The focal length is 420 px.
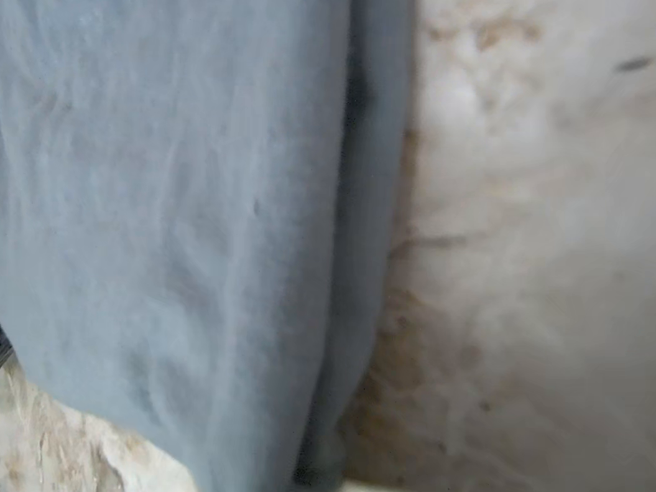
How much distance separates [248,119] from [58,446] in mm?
219

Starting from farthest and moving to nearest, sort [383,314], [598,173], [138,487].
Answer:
[138,487] → [383,314] → [598,173]

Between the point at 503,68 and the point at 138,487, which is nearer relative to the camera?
the point at 503,68

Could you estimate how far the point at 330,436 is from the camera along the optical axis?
0.081 m

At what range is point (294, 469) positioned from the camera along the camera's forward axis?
0.078 meters

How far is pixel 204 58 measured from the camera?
0.073 meters

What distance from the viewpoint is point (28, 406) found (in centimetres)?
23.6

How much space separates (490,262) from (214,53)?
2.16 inches

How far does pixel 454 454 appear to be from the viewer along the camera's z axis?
0.072m

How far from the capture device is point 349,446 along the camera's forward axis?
0.276ft

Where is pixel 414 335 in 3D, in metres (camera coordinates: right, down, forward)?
(0.013, 0.014, 0.073)

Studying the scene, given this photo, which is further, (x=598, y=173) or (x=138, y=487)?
(x=138, y=487)

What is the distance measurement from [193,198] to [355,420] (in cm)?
5.0

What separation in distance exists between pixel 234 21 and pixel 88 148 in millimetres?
62

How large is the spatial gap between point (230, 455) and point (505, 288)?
2.13 inches

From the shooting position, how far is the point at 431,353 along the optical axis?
0.072 meters

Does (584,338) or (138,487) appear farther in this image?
(138,487)

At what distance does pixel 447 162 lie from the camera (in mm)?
65

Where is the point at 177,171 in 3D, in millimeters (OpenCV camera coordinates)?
(-31, -14, 80)

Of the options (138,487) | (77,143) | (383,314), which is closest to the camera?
(383,314)

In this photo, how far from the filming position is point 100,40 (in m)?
0.097

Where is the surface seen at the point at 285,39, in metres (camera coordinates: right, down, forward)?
(-0.007, -0.029, 0.061)
